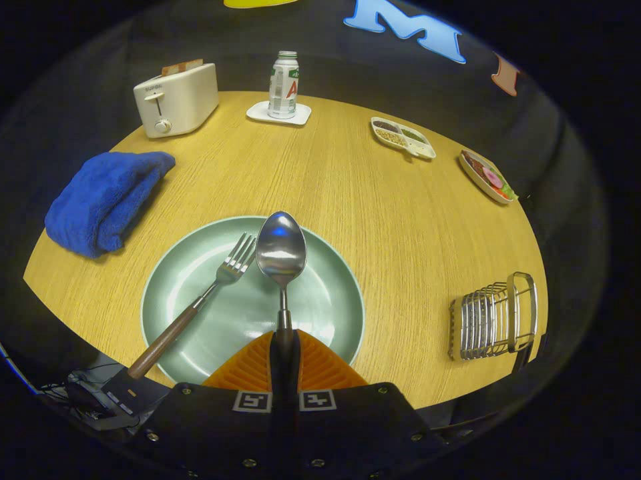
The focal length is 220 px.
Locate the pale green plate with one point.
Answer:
[322,313]

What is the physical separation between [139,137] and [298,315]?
494mm

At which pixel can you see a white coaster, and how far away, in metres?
(260, 112), 0.360 metres

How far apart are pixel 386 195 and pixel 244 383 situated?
0.30 metres

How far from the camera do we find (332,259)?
7.95 inches

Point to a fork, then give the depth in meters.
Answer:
(181, 324), 0.140 meters

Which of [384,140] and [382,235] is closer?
[382,235]

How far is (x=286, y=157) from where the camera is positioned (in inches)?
11.91

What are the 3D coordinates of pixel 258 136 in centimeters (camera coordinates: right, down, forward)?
(-10.0, -20.9, 32.2)

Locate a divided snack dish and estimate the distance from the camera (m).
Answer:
(402,137), 0.407 m

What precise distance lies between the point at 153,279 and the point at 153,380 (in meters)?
0.13

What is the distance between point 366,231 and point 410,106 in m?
0.55

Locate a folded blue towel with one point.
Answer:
[102,197]

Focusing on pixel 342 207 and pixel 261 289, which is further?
pixel 342 207

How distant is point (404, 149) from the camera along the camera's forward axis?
0.38 meters

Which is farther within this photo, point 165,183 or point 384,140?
point 384,140

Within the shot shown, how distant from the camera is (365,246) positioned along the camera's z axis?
9.74 inches

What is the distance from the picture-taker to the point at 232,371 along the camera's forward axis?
81 mm

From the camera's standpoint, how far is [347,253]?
238 millimetres

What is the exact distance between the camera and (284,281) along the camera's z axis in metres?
0.15

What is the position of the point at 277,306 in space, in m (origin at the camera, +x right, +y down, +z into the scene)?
(-0.039, 0.071, 0.188)

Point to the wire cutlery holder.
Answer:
[492,316]

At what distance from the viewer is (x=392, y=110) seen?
51.0 cm
